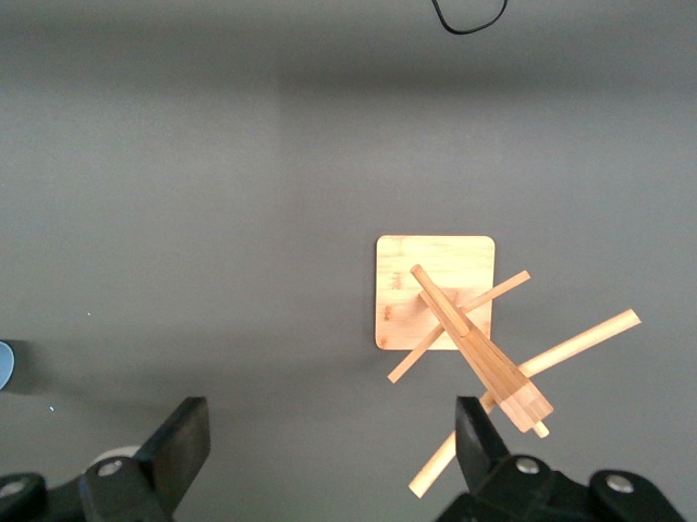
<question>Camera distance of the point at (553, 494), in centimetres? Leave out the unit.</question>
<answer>9.7</answer>
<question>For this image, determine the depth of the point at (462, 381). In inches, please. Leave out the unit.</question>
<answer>24.3</answer>
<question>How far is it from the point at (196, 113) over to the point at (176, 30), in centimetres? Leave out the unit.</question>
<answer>10.9</answer>
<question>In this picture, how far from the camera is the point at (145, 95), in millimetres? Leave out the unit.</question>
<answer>564</answer>
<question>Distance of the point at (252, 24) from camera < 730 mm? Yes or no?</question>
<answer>yes</answer>
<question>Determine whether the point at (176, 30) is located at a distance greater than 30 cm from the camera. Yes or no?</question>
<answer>yes</answer>
